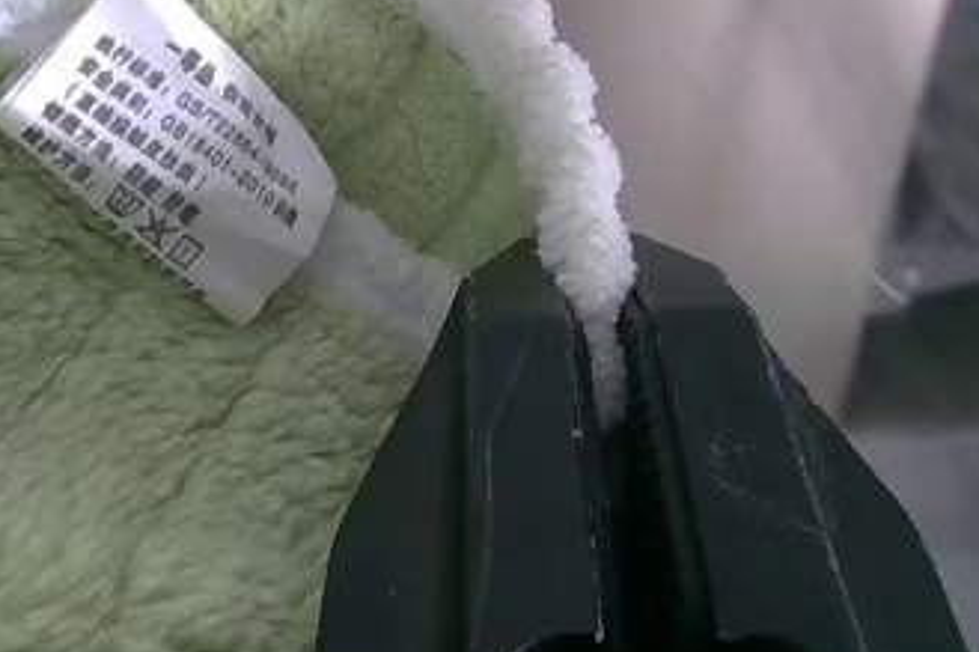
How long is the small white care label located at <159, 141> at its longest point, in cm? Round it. Approx. 3cm.
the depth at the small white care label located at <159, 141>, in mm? Approx. 99mm.
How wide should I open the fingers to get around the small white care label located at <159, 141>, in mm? Approx. 18mm.
